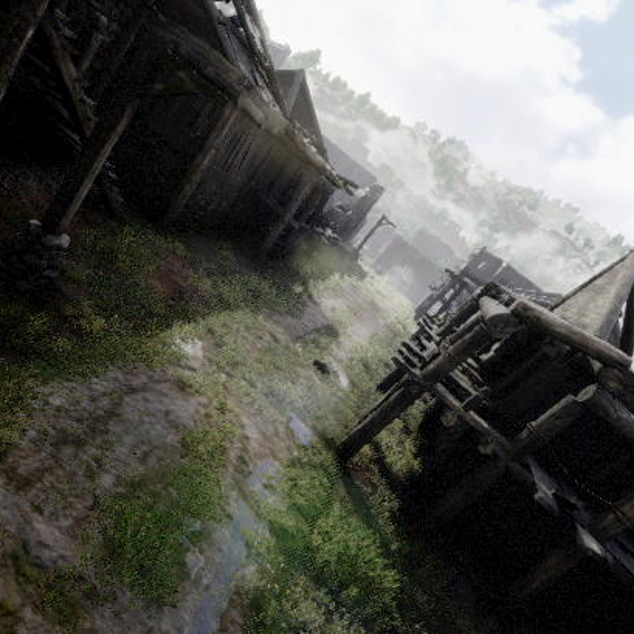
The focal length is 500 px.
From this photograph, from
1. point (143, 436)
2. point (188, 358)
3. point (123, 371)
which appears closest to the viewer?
point (143, 436)

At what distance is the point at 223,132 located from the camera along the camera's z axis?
1586 cm

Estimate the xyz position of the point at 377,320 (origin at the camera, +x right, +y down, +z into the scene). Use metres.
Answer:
(3.36, 0.17, 27.69)

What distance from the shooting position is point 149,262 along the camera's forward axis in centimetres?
1365

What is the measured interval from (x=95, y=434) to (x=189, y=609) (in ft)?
8.61

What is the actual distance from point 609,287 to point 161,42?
13703mm

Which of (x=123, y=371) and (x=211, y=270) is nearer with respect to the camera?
(x=123, y=371)

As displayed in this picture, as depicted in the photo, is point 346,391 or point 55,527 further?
point 346,391

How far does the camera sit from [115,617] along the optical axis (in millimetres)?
4788

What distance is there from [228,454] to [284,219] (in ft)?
46.0

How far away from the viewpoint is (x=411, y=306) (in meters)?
44.9

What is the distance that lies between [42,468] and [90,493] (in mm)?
612

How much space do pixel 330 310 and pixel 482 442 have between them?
1264cm

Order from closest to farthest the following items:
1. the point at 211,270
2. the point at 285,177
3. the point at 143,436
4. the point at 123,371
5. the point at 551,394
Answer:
the point at 143,436 → the point at 123,371 → the point at 551,394 → the point at 211,270 → the point at 285,177

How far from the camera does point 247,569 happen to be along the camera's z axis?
21.5ft

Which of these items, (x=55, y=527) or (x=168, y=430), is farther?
(x=168, y=430)

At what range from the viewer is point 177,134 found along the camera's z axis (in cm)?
1606

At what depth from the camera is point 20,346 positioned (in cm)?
740

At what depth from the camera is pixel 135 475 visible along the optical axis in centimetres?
649

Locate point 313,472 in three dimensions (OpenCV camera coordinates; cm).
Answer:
(-6, 306, 978)

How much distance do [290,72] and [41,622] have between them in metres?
29.7

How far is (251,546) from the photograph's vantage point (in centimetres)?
695

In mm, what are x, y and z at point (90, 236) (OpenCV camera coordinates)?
(-5547, -1973, 12137)
